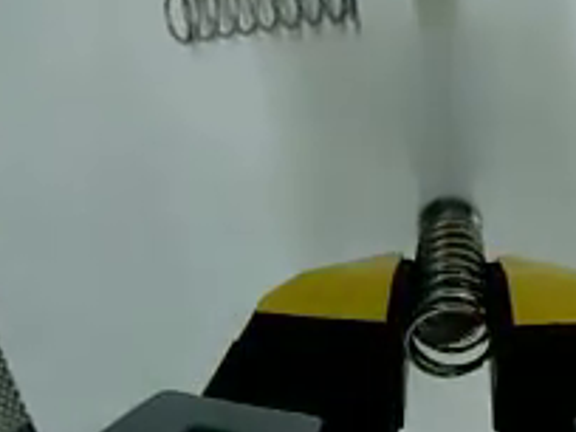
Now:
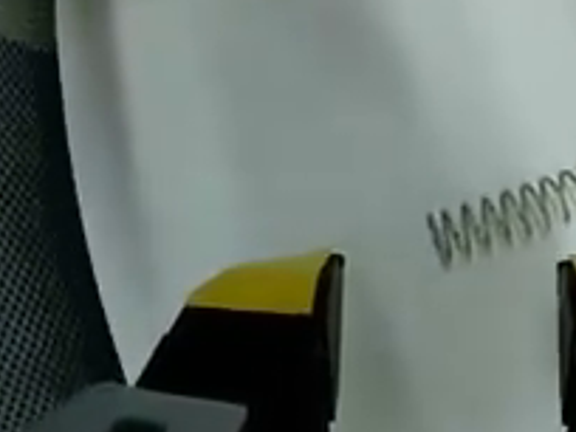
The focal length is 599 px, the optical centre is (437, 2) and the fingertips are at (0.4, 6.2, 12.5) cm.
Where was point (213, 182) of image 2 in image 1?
out of view
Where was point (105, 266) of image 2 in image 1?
out of view
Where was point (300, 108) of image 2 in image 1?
out of view
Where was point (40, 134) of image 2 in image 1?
out of view
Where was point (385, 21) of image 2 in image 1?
out of view
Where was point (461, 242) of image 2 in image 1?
[203, 26]
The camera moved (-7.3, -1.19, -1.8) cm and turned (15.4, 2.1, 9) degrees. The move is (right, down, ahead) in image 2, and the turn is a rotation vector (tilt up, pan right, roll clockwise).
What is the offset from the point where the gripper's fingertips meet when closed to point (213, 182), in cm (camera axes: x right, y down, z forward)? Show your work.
Same point in image 1: out of view, so can't triangulate
Depth by eye ≈ 17.8 cm
Right of the camera ≈ -7.2 cm
Down from the camera ≈ 5.8 cm
From the fingertips = (right, down, depth) − fingertips = (-7.2, 5.8, 17.8) − (0.4, 6.2, 12.5) = (-7.6, -0.4, 5.3) cm
Would the fingertips close on that exact spot? no
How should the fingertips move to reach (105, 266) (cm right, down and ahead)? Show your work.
Same point in image 1: out of view, so can't triangulate
Depth by eye ≈ 16.7 cm
Right of the camera ≈ -11.3 cm
Down from the camera ≈ 9.0 cm
From the fingertips = (right, down, depth) − fingertips = (-11.3, 9.0, 16.7) − (0.4, 6.2, 12.5) = (-11.7, 2.8, 4.2) cm
Would the fingertips close on that exact spot? no
